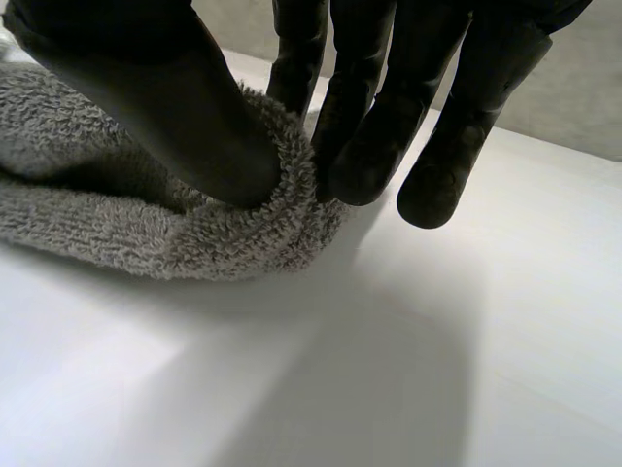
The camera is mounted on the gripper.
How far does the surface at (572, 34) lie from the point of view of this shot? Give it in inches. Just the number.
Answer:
20.3
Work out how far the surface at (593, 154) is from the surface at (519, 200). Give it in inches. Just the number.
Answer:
9.5
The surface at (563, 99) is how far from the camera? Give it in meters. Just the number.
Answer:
0.547
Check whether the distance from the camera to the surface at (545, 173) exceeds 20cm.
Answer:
Yes
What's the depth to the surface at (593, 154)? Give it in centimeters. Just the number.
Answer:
55.2
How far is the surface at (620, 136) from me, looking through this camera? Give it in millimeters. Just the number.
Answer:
531
